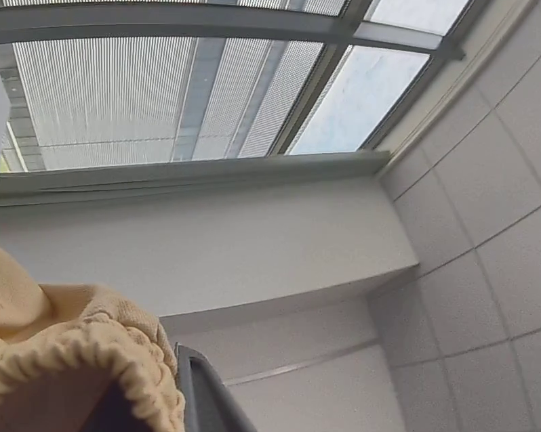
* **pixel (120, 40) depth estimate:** 121 cm
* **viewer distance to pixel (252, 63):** 161 cm
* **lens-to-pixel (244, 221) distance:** 224 cm
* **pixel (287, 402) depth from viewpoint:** 250 cm
